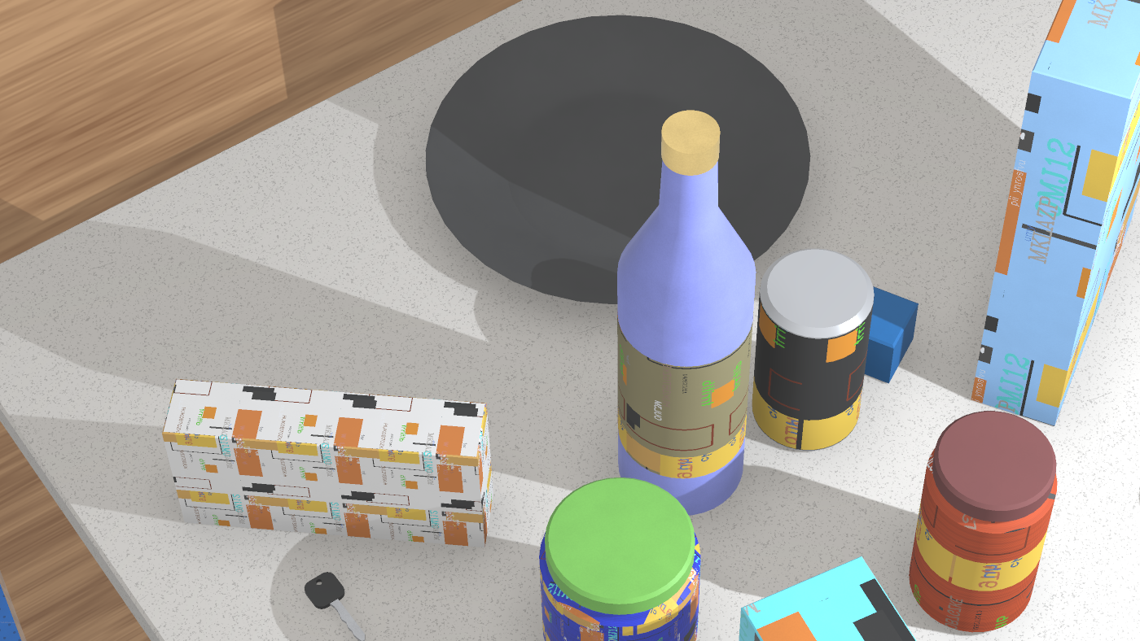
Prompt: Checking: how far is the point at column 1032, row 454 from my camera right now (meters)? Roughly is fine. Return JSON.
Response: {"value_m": 1.4}

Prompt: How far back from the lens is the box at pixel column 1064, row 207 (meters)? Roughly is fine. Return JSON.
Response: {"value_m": 1.4}

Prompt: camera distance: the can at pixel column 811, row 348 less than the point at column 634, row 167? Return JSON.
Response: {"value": true}

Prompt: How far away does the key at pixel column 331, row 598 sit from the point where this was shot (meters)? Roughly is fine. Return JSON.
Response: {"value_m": 1.5}

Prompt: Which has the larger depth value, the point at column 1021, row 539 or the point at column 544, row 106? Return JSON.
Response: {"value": "point at column 544, row 106"}

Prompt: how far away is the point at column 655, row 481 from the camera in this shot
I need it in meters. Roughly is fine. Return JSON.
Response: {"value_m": 1.5}

